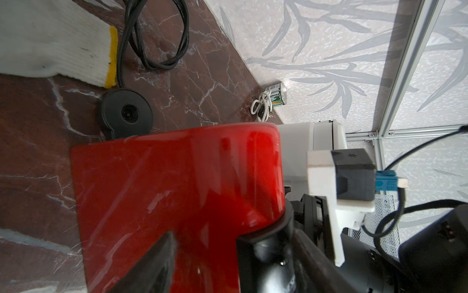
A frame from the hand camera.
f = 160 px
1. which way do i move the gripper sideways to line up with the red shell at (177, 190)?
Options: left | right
left
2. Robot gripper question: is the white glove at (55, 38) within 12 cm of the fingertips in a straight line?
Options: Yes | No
No
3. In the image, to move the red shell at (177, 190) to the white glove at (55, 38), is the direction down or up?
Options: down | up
up
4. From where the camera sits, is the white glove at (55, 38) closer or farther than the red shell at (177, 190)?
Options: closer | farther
farther
